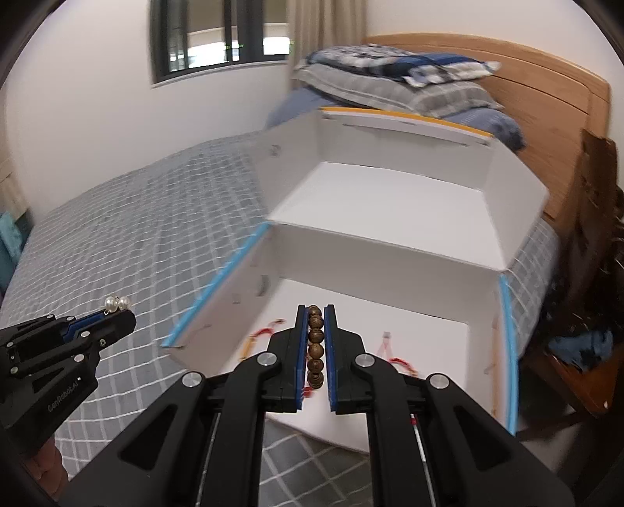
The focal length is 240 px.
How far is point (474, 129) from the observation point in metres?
0.320

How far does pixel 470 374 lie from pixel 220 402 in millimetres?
314

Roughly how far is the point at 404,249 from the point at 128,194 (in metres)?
1.030

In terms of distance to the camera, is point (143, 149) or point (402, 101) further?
point (143, 149)

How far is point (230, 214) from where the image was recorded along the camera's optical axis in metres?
0.613

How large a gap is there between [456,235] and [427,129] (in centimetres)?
20.7

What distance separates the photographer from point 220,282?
259mm

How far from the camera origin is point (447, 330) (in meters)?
0.313

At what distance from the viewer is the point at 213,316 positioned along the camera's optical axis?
0.255 metres

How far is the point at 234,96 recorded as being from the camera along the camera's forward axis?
94.0cm

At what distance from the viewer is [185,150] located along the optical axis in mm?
941

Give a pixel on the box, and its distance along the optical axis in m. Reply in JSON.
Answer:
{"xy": [503, 324], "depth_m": 0.198}

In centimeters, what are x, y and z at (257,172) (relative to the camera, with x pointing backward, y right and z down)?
(-29.4, -7.9, -10.7)

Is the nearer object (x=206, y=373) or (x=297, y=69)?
(x=206, y=373)

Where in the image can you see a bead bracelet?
(314, 347)

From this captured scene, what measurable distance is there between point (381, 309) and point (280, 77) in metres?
1.210

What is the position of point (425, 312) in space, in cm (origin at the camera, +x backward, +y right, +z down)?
(-33.5, 16.3, 8.9)

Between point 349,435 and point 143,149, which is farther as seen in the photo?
point 143,149

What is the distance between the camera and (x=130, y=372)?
250 mm
